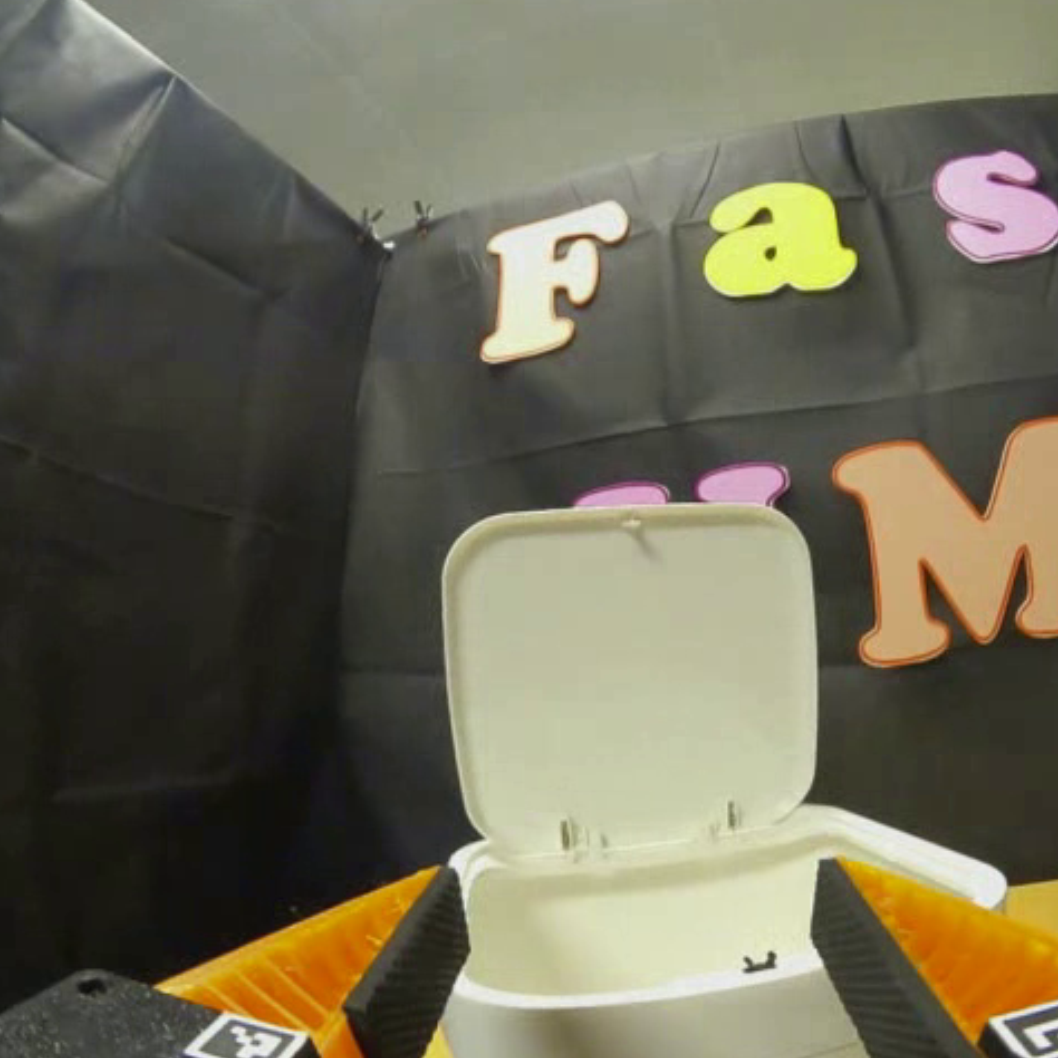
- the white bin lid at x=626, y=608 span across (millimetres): 190
